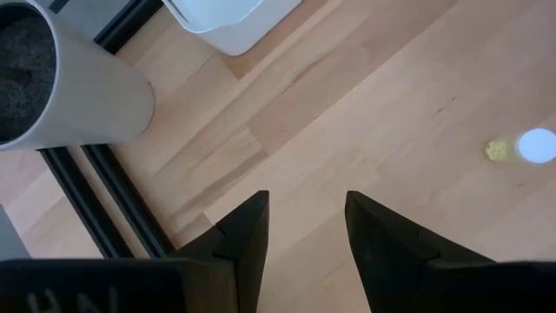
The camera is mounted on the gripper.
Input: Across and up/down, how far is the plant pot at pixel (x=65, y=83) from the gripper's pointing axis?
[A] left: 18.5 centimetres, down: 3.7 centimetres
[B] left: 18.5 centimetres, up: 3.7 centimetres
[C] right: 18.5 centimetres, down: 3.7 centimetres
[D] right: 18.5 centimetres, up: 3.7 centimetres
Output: B
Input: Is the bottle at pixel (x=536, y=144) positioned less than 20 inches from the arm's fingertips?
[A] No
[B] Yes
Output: B
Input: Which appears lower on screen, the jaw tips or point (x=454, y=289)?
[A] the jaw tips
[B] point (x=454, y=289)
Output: B
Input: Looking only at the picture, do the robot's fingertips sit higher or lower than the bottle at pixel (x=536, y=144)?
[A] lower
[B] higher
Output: A
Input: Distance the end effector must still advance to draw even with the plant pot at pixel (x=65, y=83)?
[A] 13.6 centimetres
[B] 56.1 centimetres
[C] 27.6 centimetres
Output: A
